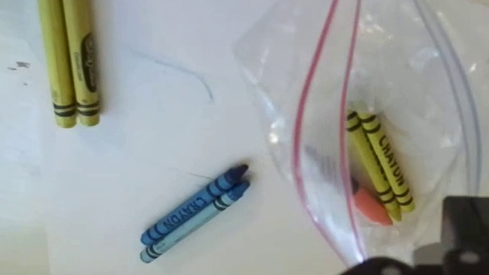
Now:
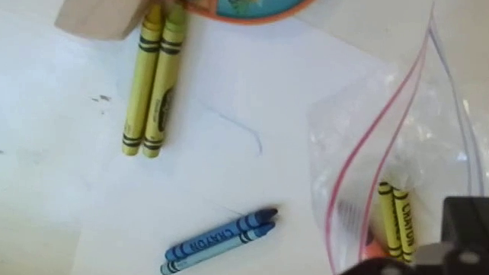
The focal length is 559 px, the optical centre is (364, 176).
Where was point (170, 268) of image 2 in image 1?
[150, 253]
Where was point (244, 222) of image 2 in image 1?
[214, 187]
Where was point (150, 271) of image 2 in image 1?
[131, 261]
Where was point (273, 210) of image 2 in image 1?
[243, 166]
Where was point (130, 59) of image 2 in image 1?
[33, 9]
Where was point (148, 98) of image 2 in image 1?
[66, 53]
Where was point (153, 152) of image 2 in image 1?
[92, 119]
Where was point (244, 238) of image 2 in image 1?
[219, 204]
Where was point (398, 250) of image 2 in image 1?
[389, 193]
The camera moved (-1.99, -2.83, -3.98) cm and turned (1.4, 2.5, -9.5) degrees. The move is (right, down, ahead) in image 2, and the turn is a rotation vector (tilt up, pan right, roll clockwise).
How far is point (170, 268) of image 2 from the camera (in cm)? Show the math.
Same point in image 1: (150, 253)
Lens distortion: small
Corrected for the turn = (150, 253) rotated by (-1.4, -2.5, 9.5) degrees = (110, 229)
Shift in x = 110 - 170 = -60 px
Pixels from centre = 110 - 364 = -254 px
Depth = (focal length * move right - pixels from centre * move ahead) / shift = (559 * (-1.99) - (-254) * (-3.98)) / (-60) = (-1112.41 - 1010.92) / (-60) = -2123.33 / (-60) = 35.4 cm
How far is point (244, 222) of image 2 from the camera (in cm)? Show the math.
Same point in image 1: (214, 187)
Lens distortion: small
Corrected for the turn = (214, 187) rotated by (-1.4, -2.5, 9.5) degrees = (187, 174)
Shift in x = 187 - 244 = -57 px
Pixels from centre = 187 - 364 = -177 px
Depth = (focal length * move right - pixels from centre * move ahead) / shift = (559 * (-1.99) - (-177) * (-3.98)) / (-57) = (-1112.41 - 704.46) / (-57) = -1816.87 / (-57) = 31.9 cm
